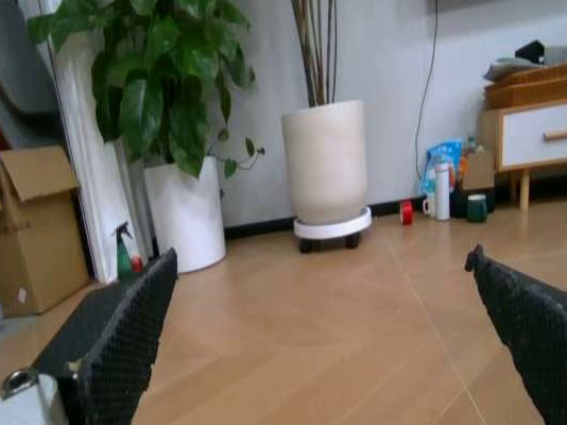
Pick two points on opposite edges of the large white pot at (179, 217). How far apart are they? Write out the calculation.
Physical span ≈ 34.1 cm
Endpoints: (153, 222), (220, 210)
Span in pixels = √((220 - 153)² + (222 - 210)²) = 68 px
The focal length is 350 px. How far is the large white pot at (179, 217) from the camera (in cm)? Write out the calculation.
Depth = focal length · physical span / span in pixels = 350 · 34.1 / 68 = 175.5 cm
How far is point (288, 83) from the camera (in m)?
2.03
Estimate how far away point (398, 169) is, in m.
2.04
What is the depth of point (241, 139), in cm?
212.9
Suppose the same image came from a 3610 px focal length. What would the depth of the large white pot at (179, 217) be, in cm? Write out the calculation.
Depth = focal length · physical span / span in pixels = 3610 · 34.1 / 68 = 1810.3 cm
